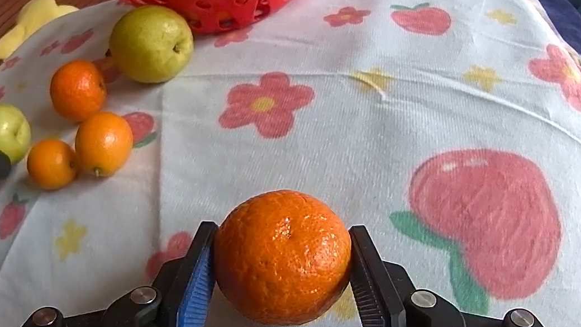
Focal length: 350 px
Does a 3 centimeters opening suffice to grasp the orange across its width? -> Nope.
